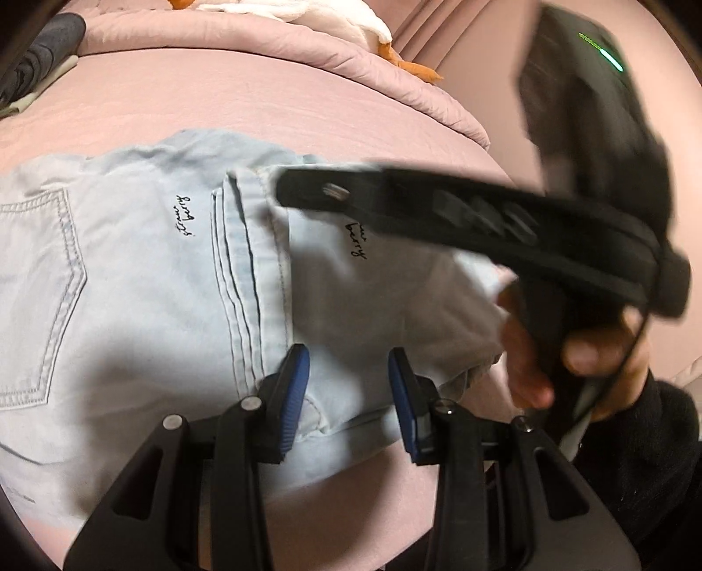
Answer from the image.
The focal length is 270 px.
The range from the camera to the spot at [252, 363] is 0.104m.
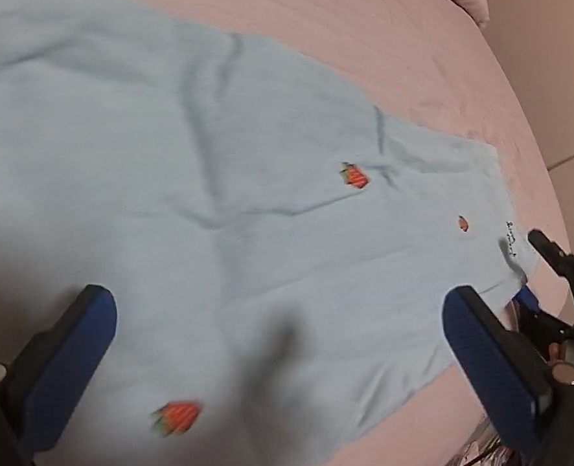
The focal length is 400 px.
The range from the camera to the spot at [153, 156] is 0.150m.
